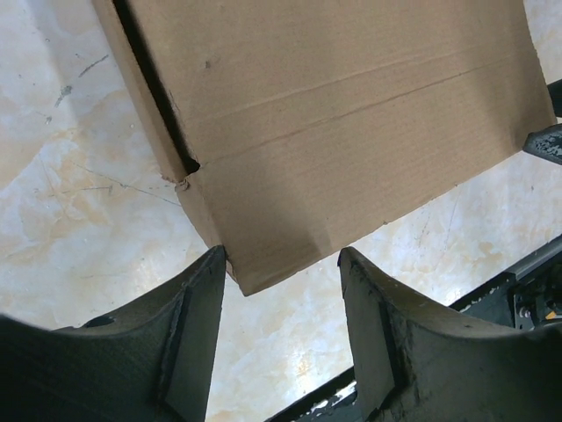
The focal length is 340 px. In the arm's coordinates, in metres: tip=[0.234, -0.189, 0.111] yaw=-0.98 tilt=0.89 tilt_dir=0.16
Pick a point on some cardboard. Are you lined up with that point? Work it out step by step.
Cardboard: at (327, 116)
Where the gripper would land if lowered vertically: (285, 254)
Offset right in the image ≈ 0.025 m
Offset up in the image ≈ 0.062 m
Image right, in the arm's axes = (cos(yaw), sin(yaw)) = (cos(-0.98), sin(-0.98)) = (0.557, -0.830)
Image up, in the arm's axes = (-sin(yaw), cos(yaw)) = (0.830, 0.557)
Move = offset right · image right + offset up · image up = 0.025 · (0.557, -0.830) + 0.062 · (0.830, 0.557) = (0.065, 0.014) m
Target = tip + move = (0.234, -0.189) + (0.065, 0.014) = (0.299, -0.175) m
Distance to move = √(0.065² + 0.014²) = 0.066 m
Lined up (within 0.02 m)? 0.066 ≥ 0.02, so no
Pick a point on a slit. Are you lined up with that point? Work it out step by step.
Slit: at (129, 25)
Where the gripper would land if lowered vertically: (285, 254)
Offset right in the image ≈ -0.058 m
Offset up in the image ≈ 0.094 m
Image right, in the arm's axes = (cos(yaw), sin(yaw)) = (cos(-0.98), sin(-0.98)) = (0.557, -0.830)
Image up, in the arm's axes = (-sin(yaw), cos(yaw)) = (0.830, 0.557)
Move = offset right · image right + offset up · image up = -0.058 · (0.557, -0.830) + 0.094 · (0.830, 0.557) = (0.046, 0.100) m
Target = tip + move = (0.234, -0.189) + (0.046, 0.100) = (0.280, -0.089) m
Distance to move = √(0.046² + 0.100²) = 0.110 m
Lined up (within 0.02 m)? 0.110 ≥ 0.02, so no
